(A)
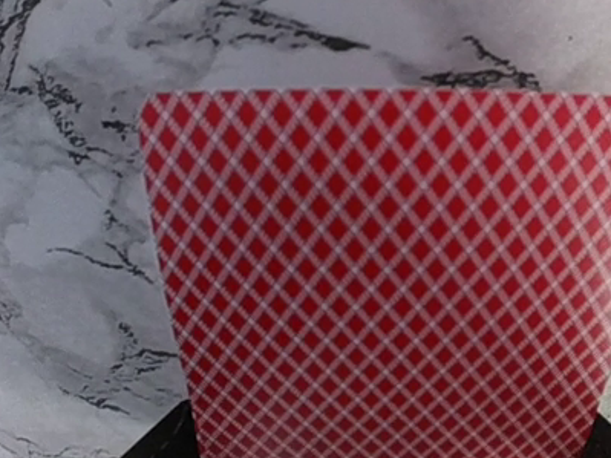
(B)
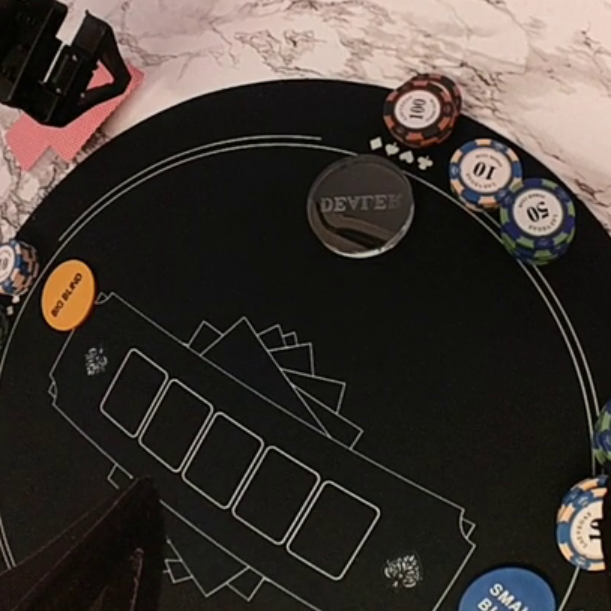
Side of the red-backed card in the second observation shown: left.
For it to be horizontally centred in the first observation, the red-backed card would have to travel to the left.
